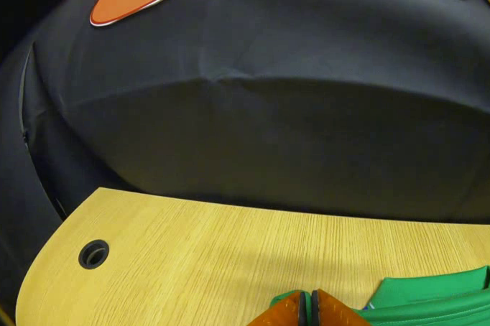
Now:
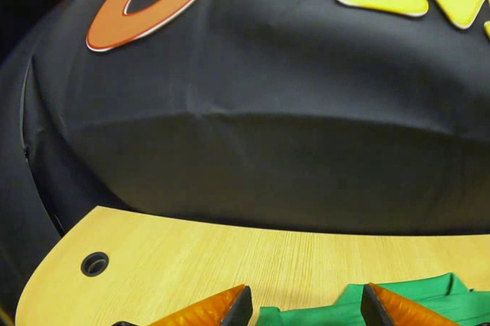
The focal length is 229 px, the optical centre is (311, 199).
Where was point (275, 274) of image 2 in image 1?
[300, 263]
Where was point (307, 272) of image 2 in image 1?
[335, 265]
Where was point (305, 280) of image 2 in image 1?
[334, 273]
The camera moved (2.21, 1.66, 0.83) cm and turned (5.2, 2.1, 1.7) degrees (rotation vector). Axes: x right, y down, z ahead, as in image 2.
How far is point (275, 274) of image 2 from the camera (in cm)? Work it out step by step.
Same point in image 1: (300, 263)
Lens distortion: too large to triangulate
Estimated depth ~ 19.7 cm
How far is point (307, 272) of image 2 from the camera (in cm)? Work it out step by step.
Same point in image 1: (335, 265)
Lens distortion: too large to triangulate
Estimated depth ~ 20.1 cm
